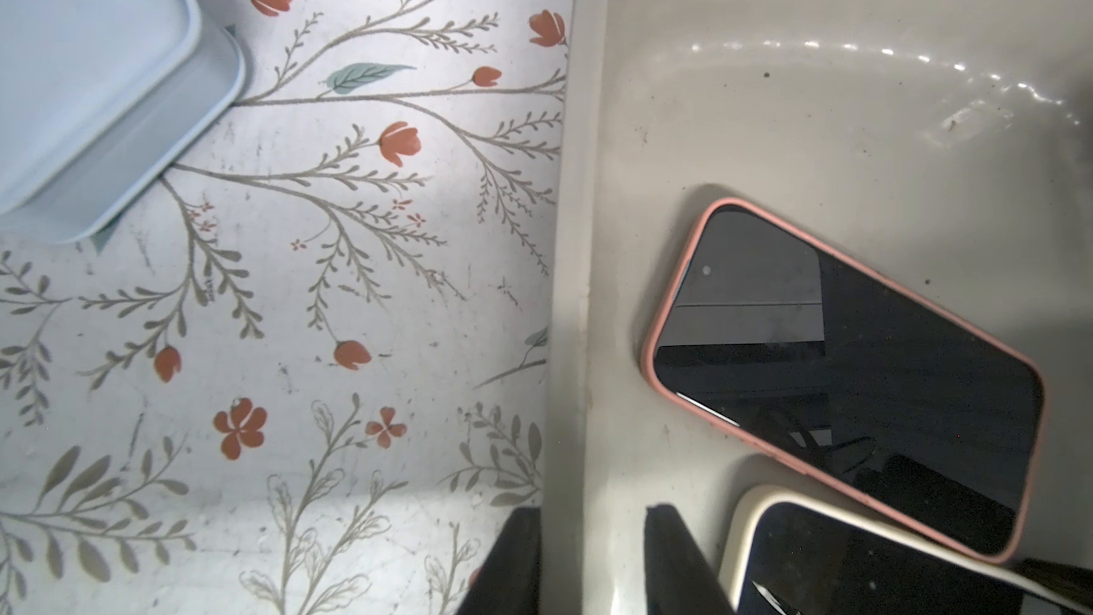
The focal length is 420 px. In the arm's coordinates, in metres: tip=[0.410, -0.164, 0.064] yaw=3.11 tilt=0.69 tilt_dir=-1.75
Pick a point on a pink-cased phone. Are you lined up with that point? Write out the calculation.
Pink-cased phone: pixel (842, 371)
Where the gripper would land, going straight down: (588, 527)
Gap right in the image ≈ 0.092 m
Gap up in the image ≈ 0.034 m
Image right, in the arm's axes = (cos(yaw), sin(yaw)) = (cos(3.11), sin(3.11)) = (-1.000, 0.032)
Image up, in the arm's axes = (-sin(yaw), cos(yaw)) = (-0.032, -1.000)
Move = gap right × image right + gap up × image up = 0.092 × (-1.000, 0.032) + 0.034 × (-0.032, -1.000) = (-0.093, -0.031) m
New position = tip + move = (0.410, -0.164) + (-0.093, -0.031) = (0.317, -0.195) m
Distance to move = √((-0.093)² + (-0.031)²) = 0.098 m
Lined up (within 0.02 m)? 0.098 ≥ 0.02, so no
